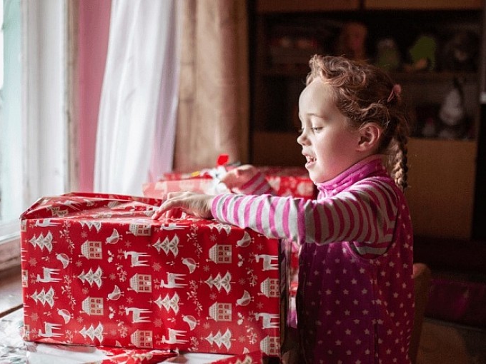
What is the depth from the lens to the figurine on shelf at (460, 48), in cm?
263.1
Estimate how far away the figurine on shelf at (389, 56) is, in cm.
272.3
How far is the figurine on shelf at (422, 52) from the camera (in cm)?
267.4
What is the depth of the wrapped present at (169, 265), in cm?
93.5
